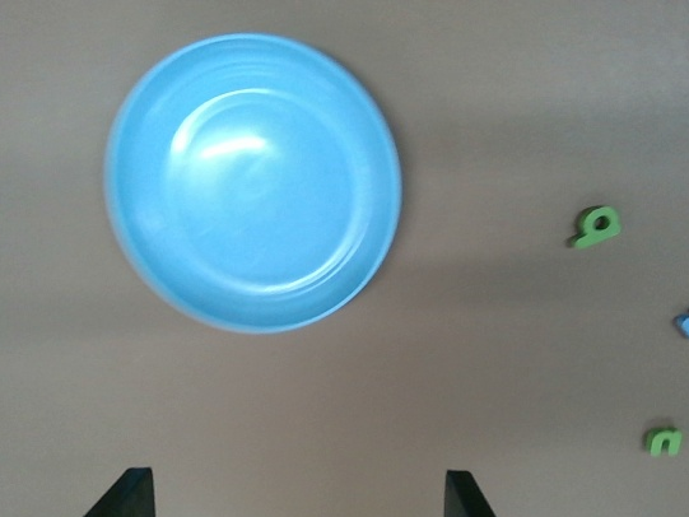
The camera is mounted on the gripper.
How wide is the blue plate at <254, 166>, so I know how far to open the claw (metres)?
roughly 0.199 metres
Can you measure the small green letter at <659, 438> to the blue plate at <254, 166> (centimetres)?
roughly 39.8 centimetres
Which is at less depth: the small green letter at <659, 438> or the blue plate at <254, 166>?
the blue plate
